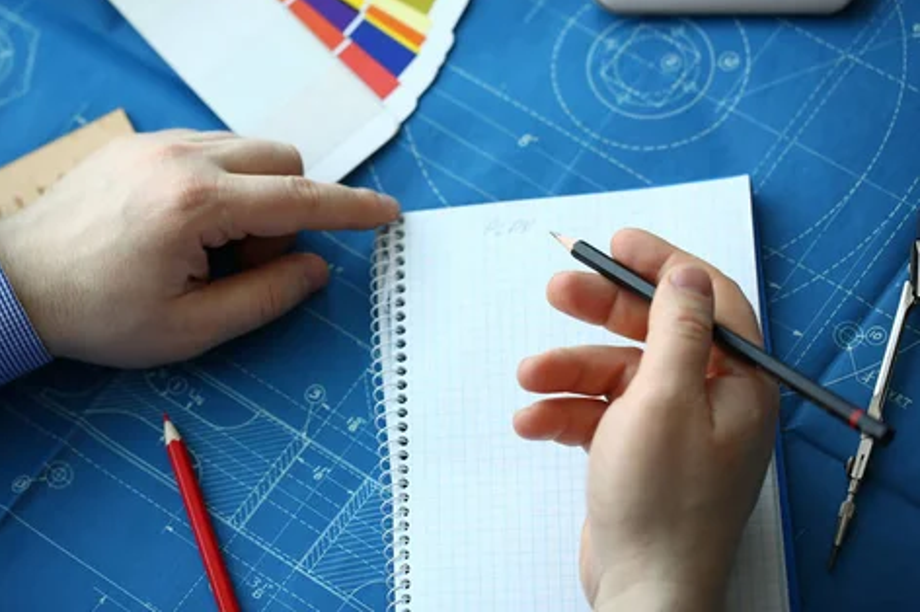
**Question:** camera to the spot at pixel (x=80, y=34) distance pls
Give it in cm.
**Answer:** It's roughly 103.2cm from the lens.

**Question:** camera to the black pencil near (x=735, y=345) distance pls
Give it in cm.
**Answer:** It's roughly 82.3cm from the lens.

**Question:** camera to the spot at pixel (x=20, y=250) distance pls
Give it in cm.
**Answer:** It's roughly 95.8cm from the lens.

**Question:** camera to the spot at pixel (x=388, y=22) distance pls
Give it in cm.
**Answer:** It's roughly 100.1cm from the lens.

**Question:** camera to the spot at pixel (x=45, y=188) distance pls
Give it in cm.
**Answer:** It's roughly 100.3cm from the lens.

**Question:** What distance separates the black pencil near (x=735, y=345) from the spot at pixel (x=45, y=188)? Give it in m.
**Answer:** Somewhere around 0.359m.

